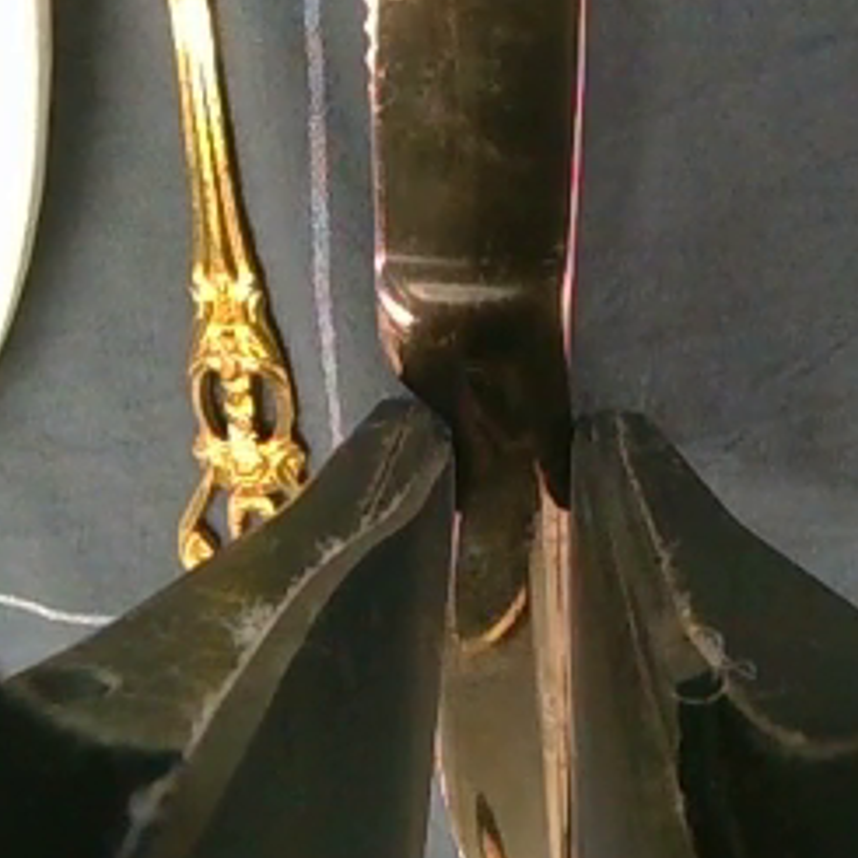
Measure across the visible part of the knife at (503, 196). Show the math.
Real size ~ 1.8 cm
Edges: (377, 194), (573, 198)
Size in pixels = sqrt((573 - 377)**2 + (198 - 194)**2) = 196 px
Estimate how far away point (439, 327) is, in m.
0.132
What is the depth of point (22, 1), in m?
0.134
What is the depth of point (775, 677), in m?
0.074
